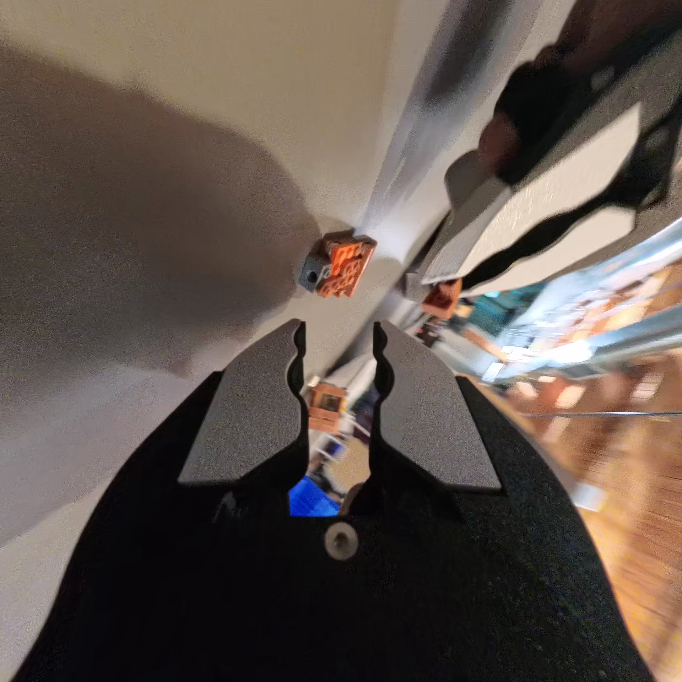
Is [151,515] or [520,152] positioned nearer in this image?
[151,515]

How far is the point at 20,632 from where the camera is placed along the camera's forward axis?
0.437 ft

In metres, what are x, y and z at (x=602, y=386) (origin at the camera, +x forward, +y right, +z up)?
(4.243, 3.884, -0.677)

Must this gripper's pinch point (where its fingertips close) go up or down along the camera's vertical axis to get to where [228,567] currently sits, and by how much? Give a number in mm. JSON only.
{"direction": "down", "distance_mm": 45}

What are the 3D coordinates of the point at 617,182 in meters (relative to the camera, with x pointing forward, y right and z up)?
(0.132, 0.127, 0.073)

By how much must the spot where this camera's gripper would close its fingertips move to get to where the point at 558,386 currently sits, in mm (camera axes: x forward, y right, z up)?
(4819, 3774, -806)

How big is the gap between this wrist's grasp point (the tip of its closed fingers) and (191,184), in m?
0.09

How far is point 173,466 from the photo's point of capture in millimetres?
65

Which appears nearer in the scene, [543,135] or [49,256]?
[49,256]

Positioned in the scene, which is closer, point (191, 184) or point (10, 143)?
point (10, 143)

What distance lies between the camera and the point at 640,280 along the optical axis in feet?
16.14

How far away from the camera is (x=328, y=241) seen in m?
0.14

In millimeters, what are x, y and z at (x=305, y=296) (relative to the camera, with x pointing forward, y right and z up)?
(162, -20, 25)

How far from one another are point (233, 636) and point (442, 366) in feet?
0.27

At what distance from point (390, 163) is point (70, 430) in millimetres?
172

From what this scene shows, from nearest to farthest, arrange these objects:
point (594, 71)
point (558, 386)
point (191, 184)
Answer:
point (191, 184) < point (594, 71) < point (558, 386)

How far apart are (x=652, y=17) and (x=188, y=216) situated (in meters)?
0.17

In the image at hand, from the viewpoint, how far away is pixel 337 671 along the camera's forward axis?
3.7 cm

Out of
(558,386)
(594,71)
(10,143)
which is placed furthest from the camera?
(558,386)

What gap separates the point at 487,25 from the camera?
140 mm

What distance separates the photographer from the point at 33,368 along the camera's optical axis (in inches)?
2.69

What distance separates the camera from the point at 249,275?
0.11m

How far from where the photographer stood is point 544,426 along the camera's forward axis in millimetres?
4769

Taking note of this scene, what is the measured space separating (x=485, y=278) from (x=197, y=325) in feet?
0.46

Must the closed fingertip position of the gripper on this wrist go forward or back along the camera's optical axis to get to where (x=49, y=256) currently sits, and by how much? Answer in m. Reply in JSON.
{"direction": "back", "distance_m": 0.087}

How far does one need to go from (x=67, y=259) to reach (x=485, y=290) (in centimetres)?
16.6

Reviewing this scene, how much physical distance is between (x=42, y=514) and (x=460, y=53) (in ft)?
0.84
